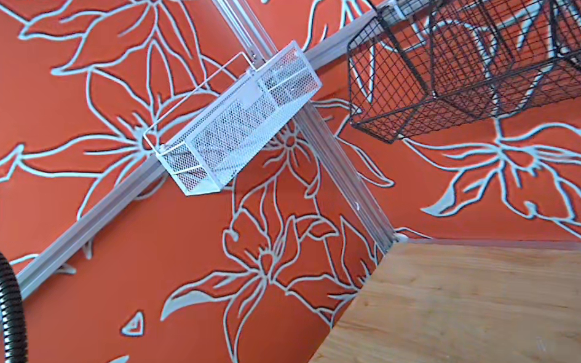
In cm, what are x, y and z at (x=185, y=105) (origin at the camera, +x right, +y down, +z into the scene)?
(-19.3, -12.8, 71.6)

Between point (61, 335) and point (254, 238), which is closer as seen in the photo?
point (61, 335)

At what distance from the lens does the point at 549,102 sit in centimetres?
56.4

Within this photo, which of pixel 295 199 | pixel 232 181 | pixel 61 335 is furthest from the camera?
pixel 295 199

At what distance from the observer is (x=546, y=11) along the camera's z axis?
0.495 metres

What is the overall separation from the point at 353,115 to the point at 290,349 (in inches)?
16.71

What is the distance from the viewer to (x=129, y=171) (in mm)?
648

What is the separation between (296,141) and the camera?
845 millimetres

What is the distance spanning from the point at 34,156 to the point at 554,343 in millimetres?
723

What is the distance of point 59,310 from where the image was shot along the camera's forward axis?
1.865 ft

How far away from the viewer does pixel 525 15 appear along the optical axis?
51.1cm

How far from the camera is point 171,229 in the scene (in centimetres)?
68.1

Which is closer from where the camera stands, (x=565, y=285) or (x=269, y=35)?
(x=565, y=285)

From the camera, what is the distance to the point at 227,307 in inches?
28.62

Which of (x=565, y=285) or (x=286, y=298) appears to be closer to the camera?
(x=565, y=285)

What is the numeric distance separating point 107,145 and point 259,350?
1.431 feet

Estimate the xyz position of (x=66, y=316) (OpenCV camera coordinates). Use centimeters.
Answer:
(-34.0, 19.2, 57.4)

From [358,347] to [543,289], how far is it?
0.269m

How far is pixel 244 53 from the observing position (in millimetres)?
753

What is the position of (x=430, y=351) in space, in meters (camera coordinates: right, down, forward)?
(0.189, 0.225, 0.623)

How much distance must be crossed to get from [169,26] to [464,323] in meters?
0.646

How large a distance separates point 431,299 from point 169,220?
1.452ft

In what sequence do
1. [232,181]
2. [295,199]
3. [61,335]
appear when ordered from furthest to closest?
[295,199] → [232,181] → [61,335]
